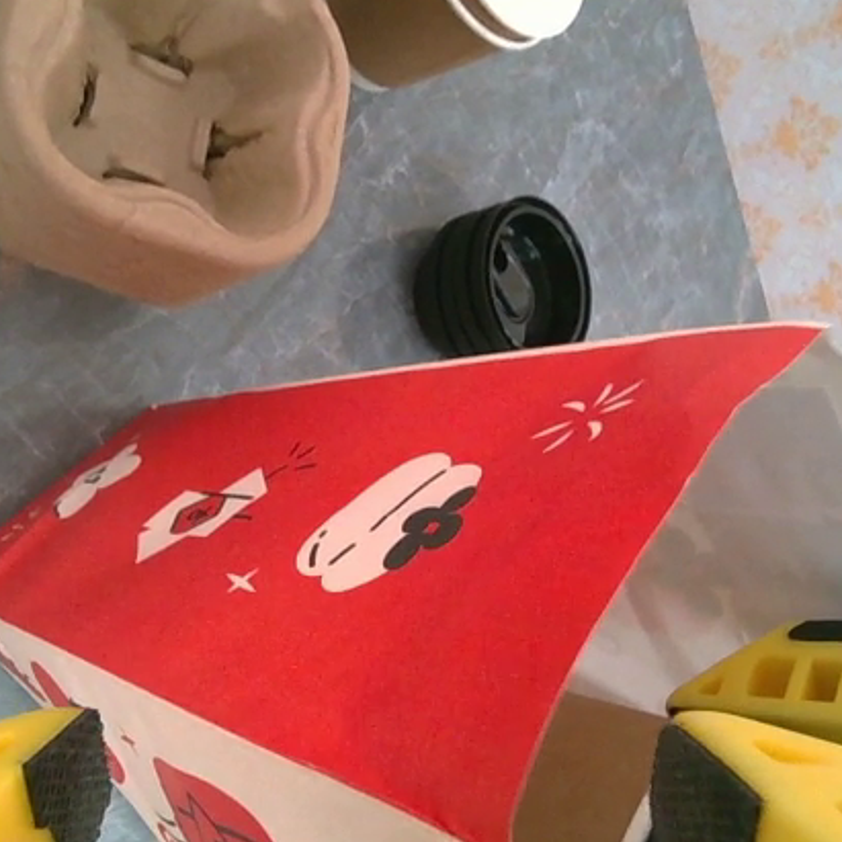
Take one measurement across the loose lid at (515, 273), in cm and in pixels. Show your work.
True size ~ 9.6 cm
Opposite edges: (413, 287), (586, 265)
Size in pixels = sqrt((586 - 413)**2 + (287 - 265)**2) = 174 px
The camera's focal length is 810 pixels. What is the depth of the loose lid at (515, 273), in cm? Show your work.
Depth = focal length * true size / size in pixels = 810 * 9.6 / 174 = 44.7 cm
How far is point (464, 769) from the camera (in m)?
0.094
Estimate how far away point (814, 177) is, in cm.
66.6
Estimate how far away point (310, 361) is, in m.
0.390
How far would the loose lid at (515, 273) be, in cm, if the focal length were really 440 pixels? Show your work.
Depth = focal length * true size / size in pixels = 440 * 9.6 / 174 = 24.3 cm
